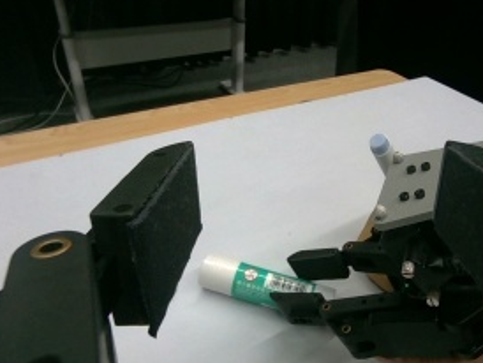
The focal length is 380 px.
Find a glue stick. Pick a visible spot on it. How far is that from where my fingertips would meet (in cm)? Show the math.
Where the fingertips would meet: at (324, 191), depth ≈ 11.2 cm
Glue stick: at (235, 277), depth ≈ 27.2 cm
Ahead = object depth − fingertip depth = 27.2 − 11.2 = 16.0 cm
Right of the fingertips ≈ -4.9 cm
Down from the fingertips ≈ 6.4 cm
Straight-line distance = √(ahead² + right² + down²) = √(16.0² + (-4.9)² + 6.4²) = 17.9 cm
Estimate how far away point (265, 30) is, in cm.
237.3
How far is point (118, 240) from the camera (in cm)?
7.6
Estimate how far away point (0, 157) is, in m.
0.415
